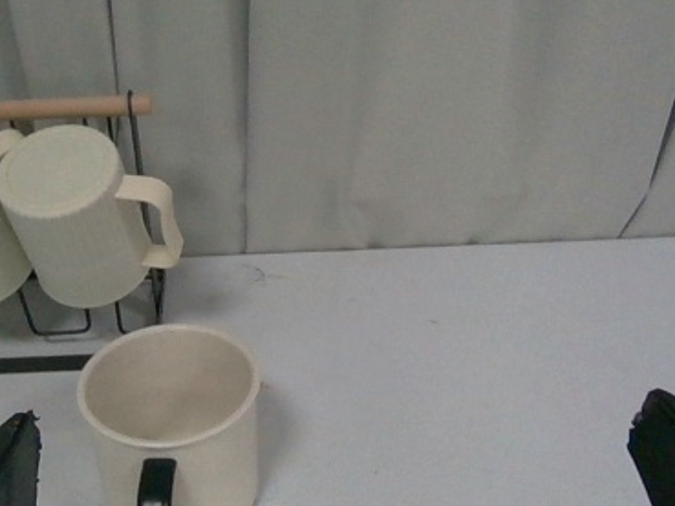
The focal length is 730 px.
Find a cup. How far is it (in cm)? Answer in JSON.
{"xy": [167, 391], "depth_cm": 43.9}
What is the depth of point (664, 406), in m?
0.09
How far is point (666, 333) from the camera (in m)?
0.54
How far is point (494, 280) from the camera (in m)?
0.60
